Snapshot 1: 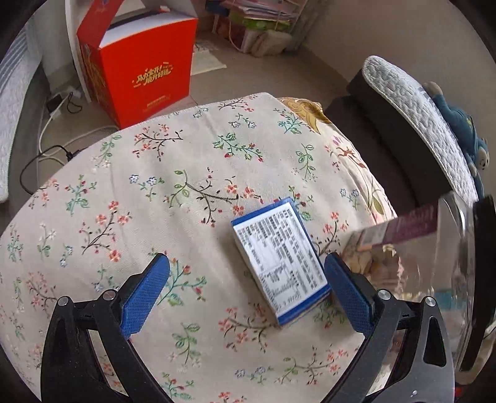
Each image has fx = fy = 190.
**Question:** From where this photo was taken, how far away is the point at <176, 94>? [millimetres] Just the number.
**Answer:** 481

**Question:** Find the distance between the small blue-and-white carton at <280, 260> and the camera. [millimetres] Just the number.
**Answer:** 142

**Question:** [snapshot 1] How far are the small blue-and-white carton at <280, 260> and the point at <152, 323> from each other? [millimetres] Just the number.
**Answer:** 119

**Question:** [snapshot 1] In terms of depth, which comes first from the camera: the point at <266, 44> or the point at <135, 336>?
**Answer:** point at <135, 336>

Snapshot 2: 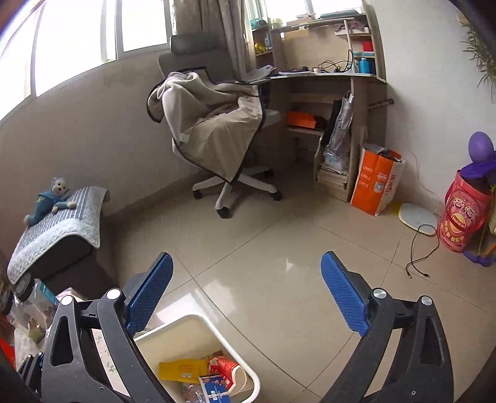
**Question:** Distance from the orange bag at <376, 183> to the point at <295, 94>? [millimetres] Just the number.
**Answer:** 864

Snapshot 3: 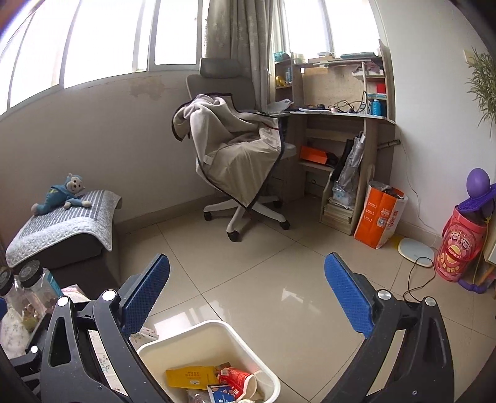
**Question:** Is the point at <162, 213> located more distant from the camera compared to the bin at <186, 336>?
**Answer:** Yes.

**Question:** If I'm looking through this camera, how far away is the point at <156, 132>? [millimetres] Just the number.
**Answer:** 1081

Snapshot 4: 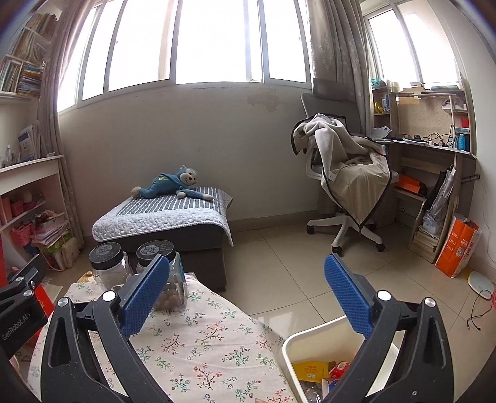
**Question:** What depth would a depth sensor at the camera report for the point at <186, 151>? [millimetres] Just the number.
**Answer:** 1147

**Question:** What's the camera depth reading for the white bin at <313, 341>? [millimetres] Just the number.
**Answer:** 326

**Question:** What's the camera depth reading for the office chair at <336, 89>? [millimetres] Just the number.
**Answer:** 1138

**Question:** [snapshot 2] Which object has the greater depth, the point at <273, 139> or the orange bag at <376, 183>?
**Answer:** point at <273, 139>

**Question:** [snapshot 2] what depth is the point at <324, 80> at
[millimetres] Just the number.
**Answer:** 946

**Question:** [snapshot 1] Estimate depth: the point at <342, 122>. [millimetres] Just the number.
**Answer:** 358

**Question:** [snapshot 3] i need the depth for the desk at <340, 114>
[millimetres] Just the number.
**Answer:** 855

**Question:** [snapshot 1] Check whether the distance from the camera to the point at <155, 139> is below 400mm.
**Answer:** Yes.

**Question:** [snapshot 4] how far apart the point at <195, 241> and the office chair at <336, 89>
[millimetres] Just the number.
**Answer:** 1387

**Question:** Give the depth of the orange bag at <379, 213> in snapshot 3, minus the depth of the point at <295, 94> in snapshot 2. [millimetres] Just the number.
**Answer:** -378

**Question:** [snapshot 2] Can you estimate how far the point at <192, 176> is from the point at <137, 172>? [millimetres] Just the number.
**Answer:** 416

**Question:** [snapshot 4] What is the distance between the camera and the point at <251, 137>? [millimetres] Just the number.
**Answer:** 1227

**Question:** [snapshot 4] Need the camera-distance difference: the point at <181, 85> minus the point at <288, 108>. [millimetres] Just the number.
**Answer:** -212

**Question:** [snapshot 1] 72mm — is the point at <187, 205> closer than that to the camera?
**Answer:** No.

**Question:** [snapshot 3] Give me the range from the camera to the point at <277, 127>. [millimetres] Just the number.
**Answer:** 1013

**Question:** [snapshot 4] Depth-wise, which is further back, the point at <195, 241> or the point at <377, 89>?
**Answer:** point at <377, 89>

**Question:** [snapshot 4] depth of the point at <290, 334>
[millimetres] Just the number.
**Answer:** 557

